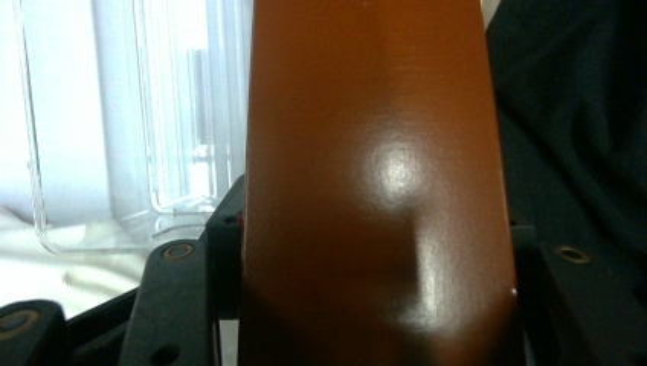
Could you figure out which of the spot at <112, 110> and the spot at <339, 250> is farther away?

the spot at <112, 110>

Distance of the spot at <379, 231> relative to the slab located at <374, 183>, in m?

0.010m

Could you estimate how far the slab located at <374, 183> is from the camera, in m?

0.070m

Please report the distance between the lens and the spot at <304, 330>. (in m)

0.067m

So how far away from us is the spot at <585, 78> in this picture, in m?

0.242m

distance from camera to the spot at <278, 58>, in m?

0.073m

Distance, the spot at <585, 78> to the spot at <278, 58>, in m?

0.268m

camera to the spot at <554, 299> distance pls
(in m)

0.061m

